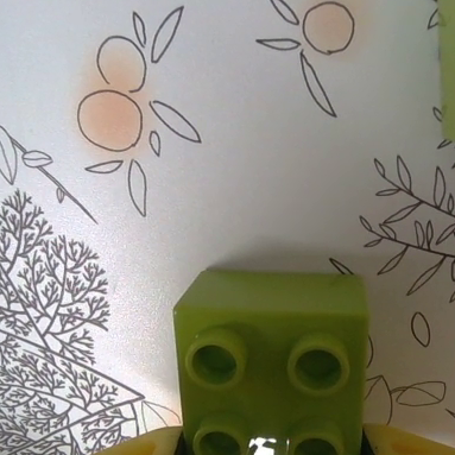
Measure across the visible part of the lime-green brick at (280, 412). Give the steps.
Physical size ~ 3.1 cm
Opposite edges: (182, 412), (361, 412)
Size in the image = 361 - 182 = 179 px
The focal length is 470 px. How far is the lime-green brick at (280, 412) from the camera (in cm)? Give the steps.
Distance from the camera = focal length * physical size / size in the image = 470 * 3.1 / 179 = 8.1 cm
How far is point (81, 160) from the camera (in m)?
0.089
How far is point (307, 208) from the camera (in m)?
0.086
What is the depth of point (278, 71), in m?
0.079
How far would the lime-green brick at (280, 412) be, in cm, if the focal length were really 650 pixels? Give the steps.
Distance from the camera = focal length * physical size / size in the image = 650 * 3.1 / 179 = 11.3 cm
